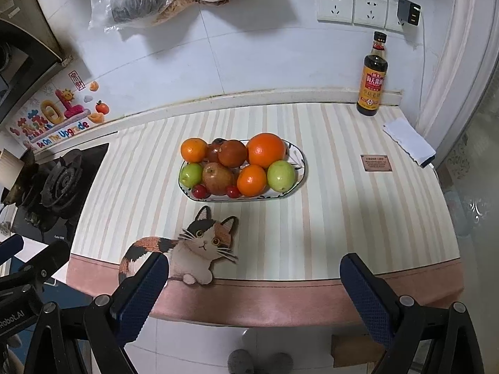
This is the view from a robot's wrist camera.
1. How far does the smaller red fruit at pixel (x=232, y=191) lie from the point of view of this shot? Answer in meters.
0.42
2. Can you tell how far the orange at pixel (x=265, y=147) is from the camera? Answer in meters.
0.42
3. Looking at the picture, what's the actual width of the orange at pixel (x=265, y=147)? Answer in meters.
0.08
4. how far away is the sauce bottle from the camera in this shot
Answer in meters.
0.41
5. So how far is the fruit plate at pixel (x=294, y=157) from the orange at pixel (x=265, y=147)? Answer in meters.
0.08
